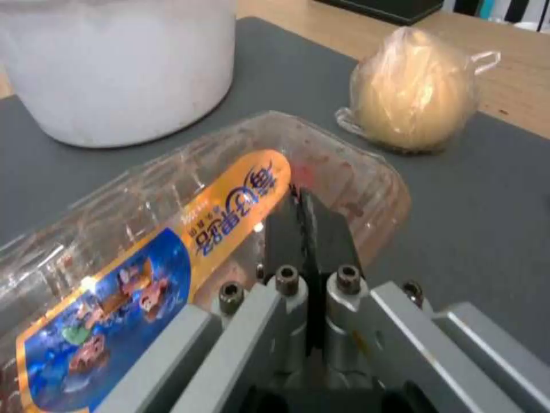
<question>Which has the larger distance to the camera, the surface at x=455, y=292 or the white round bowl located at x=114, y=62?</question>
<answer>the white round bowl located at x=114, y=62</answer>
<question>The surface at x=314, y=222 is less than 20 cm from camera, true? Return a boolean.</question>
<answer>true</answer>
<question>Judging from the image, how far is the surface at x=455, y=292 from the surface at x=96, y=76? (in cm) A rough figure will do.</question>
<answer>around 24 cm</answer>
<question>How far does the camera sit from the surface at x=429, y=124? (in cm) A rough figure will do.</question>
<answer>around 20 cm</answer>
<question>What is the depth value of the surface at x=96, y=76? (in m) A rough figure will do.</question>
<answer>around 0.19 m</answer>
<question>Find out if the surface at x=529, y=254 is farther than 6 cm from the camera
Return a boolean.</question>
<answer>true</answer>
